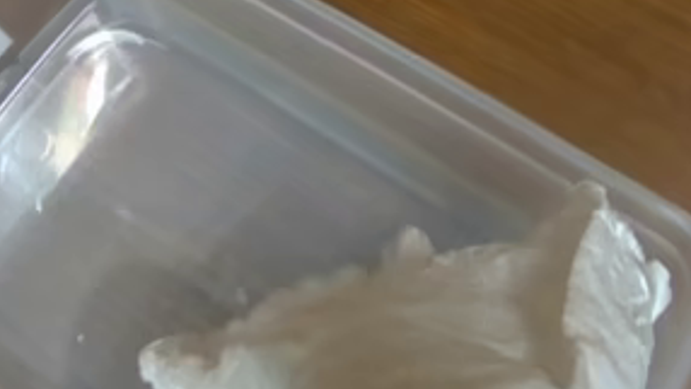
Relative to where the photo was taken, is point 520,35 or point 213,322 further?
point 520,35

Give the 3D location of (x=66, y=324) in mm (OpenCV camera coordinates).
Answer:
(-125, 58, 349)

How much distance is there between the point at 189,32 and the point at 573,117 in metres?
0.19

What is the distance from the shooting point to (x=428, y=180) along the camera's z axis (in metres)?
0.34

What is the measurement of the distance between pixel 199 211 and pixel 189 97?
58 millimetres

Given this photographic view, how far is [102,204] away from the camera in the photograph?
36.4 cm

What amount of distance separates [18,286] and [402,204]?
179 mm

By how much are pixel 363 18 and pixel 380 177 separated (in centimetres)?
8.6

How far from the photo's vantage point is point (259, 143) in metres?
0.36

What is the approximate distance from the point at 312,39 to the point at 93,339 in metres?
0.17

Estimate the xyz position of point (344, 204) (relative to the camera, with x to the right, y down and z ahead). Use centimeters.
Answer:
(-0.1, 0.4, 34.9)

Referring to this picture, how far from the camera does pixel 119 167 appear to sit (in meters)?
0.37

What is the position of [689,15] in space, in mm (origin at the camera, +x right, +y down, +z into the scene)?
(159, -83, 363)

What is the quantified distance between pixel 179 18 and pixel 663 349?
0.872 feet

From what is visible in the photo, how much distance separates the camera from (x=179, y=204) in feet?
1.18

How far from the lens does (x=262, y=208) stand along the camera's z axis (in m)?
0.35

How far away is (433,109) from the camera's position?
26.9 cm

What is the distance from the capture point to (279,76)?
360 millimetres

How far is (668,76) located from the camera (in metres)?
0.36
